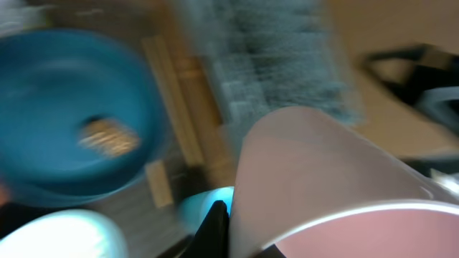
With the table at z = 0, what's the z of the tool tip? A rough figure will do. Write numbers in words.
Two hundred seventy-six millimetres.
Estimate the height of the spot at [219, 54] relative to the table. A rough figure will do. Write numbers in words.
Fifty-four millimetres.
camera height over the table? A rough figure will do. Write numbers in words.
Three hundred fifty-three millimetres.
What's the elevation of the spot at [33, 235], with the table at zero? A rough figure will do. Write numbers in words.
Forty millimetres.
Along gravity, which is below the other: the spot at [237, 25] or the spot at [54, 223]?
The spot at [237, 25].
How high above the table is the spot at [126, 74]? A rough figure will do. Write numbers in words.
Thirty-four millimetres.
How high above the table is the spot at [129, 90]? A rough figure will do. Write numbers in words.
Twenty-three millimetres.
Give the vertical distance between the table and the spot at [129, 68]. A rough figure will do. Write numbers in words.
Forty-two millimetres.
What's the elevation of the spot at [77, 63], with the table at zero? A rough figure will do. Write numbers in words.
Sixteen millimetres.
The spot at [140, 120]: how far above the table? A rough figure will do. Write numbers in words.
Twenty-three millimetres.
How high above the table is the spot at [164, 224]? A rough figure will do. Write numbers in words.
Zero millimetres.
